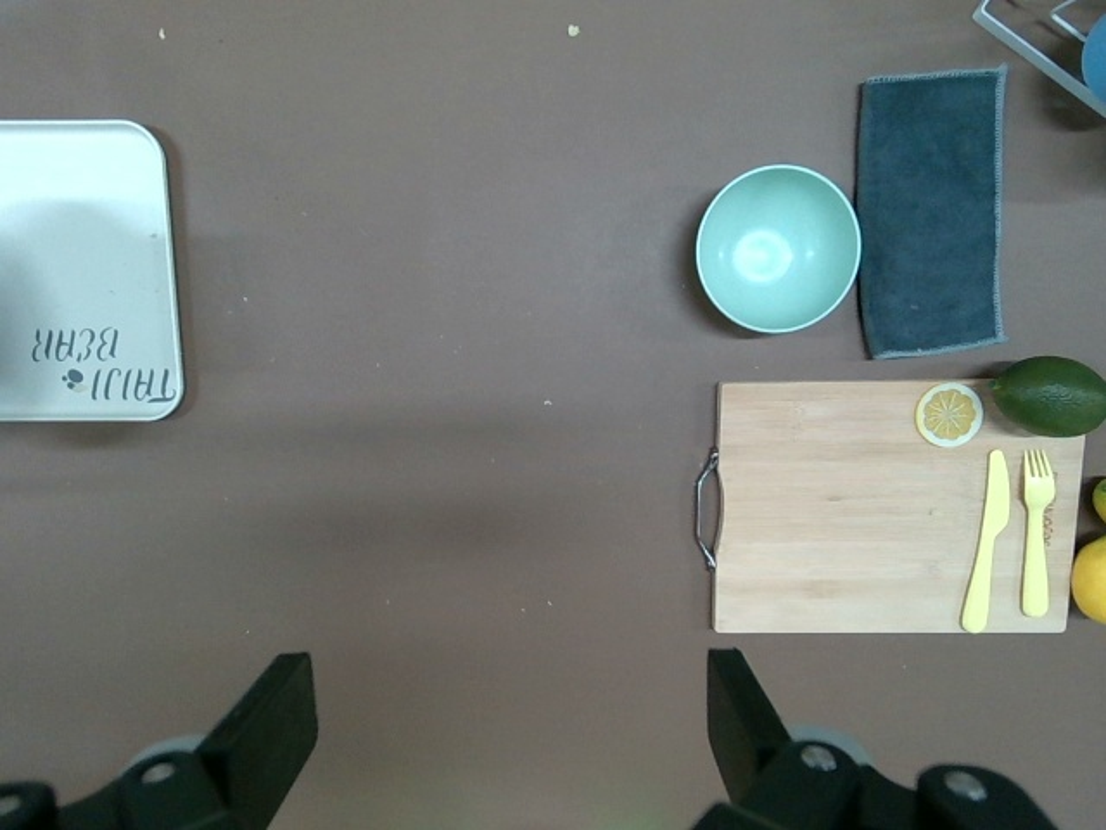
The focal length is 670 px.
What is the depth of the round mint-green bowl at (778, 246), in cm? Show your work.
Actual span ≈ 13.5 cm
Edges: (778, 165), (778, 332)
Span in pixels = 332 - 165 = 167 px
Distance = focal length × actual span / span in pixels = 670 × 13.5 / 167 = 54.2 cm
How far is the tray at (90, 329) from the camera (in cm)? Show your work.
Actual span ≈ 26.7 cm
Edges: (91, 121), (91, 419)
Span in pixels = 419 - 121 = 298 px
Distance = focal length × actual span / span in pixels = 670 × 26.7 / 298 = 60.0 cm
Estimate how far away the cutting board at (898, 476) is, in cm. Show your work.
Actual span ≈ 23.7 cm
Edges: (898, 381), (898, 632)
Span in pixels = 632 - 381 = 251 px
Distance = focal length × actual span / span in pixels = 670 × 23.7 / 251 = 63.3 cm
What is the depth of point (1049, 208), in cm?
57.8
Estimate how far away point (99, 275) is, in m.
0.605
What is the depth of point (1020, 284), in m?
0.588
